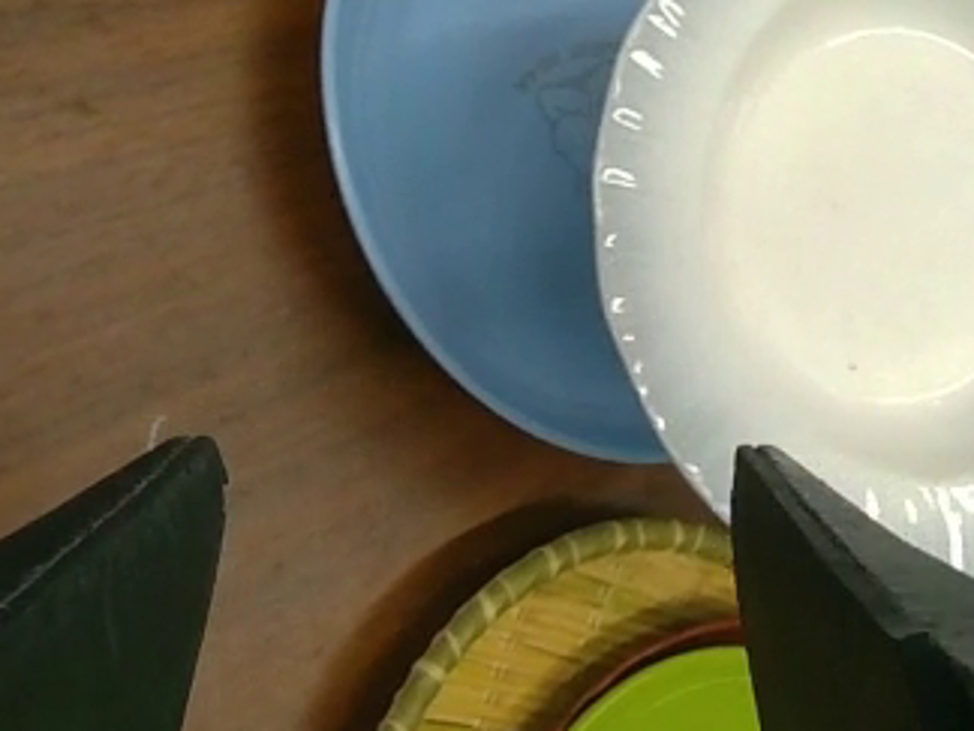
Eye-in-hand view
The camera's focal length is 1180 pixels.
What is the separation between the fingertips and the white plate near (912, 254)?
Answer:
6.5 inches, roughly.
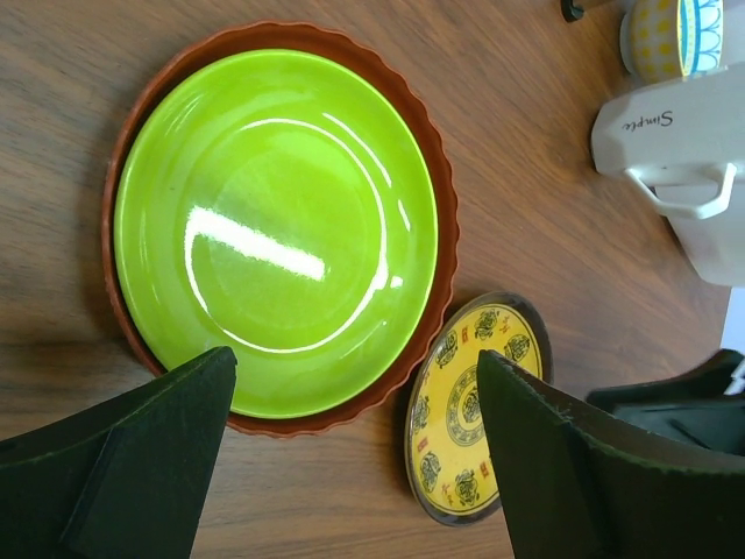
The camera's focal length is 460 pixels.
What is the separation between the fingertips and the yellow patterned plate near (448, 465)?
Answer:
6.9 inches, roughly.
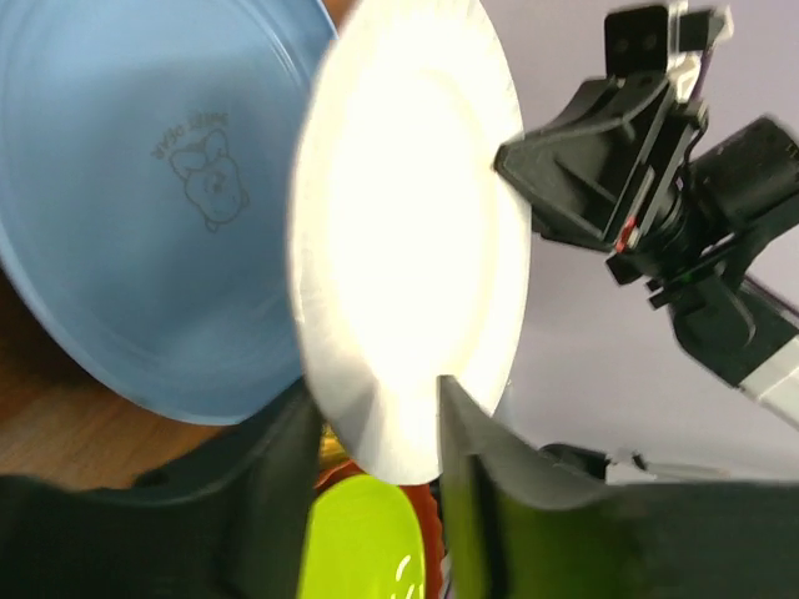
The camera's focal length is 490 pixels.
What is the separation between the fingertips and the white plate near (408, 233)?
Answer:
2.6 inches, roughly.
